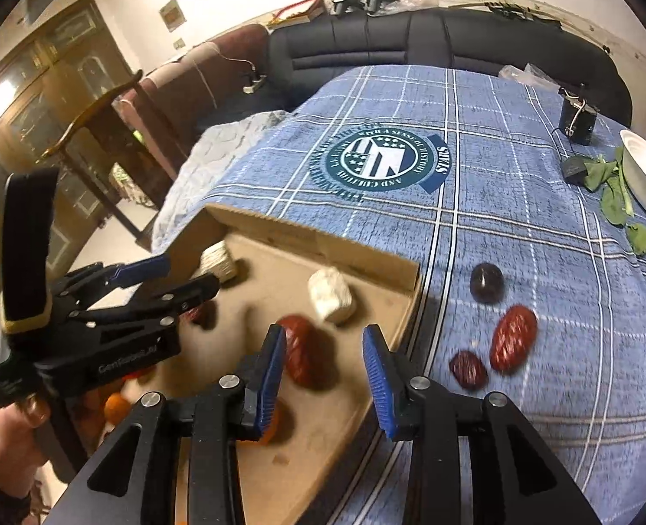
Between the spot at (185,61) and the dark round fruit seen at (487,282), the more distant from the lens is the spot at (185,61).
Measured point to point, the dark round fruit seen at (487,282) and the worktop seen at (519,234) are 7.1 centimetres apart.
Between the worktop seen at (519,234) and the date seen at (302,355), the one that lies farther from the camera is the worktop.
